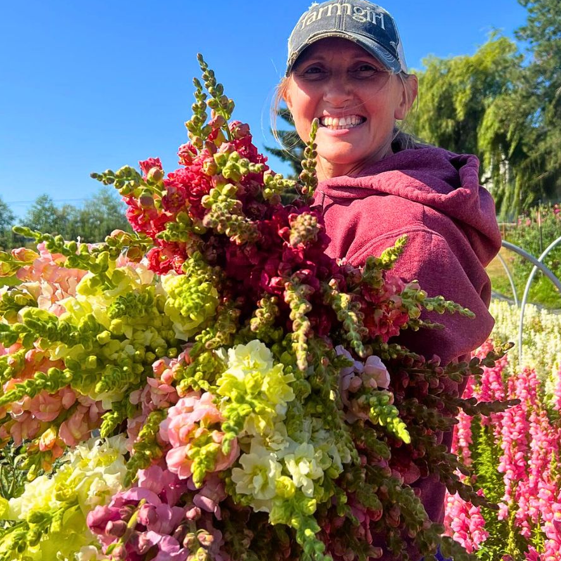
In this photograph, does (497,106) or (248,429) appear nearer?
(248,429)

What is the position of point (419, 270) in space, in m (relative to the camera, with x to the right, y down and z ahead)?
(0.26, -0.02, 0.90)

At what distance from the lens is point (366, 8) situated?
1.20 metres

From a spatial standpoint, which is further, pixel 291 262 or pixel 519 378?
pixel 519 378

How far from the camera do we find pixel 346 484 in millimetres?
672

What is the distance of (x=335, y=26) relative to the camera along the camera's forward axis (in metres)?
1.15

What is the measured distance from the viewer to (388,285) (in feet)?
2.37

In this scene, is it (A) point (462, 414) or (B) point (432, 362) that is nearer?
(B) point (432, 362)

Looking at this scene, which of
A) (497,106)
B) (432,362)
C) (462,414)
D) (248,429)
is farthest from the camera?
(497,106)

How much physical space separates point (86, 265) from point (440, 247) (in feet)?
2.06

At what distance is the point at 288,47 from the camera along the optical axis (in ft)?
4.33

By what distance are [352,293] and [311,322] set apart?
0.07 m

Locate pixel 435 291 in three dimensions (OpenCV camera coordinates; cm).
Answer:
(29, 2, 92)

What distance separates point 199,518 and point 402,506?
28cm

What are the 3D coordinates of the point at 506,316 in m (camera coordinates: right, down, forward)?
(2.62, 0.42, 5.65)

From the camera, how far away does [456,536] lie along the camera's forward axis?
191 cm

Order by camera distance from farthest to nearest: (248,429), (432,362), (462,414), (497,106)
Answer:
(497,106), (462,414), (432,362), (248,429)

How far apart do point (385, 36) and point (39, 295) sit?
97cm

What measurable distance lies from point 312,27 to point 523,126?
1986 centimetres

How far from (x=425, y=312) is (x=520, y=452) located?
1772 mm

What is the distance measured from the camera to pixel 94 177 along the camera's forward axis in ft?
2.24

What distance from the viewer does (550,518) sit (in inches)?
65.6

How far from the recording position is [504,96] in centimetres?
1807
